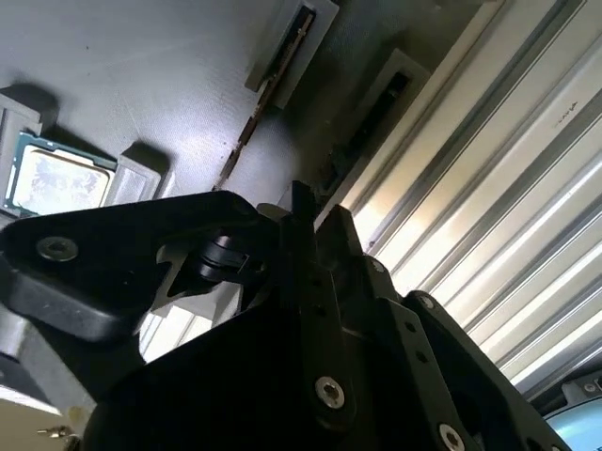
The distance of point (56, 349) from the chip @ (56, 179) is about 0.11 m.
The estimated depth of point (187, 277) from the camera is 0.10 m.
Depth comparison of the chip @ (56, 179) and point (39, 357): the farther is the chip @ (56, 179).
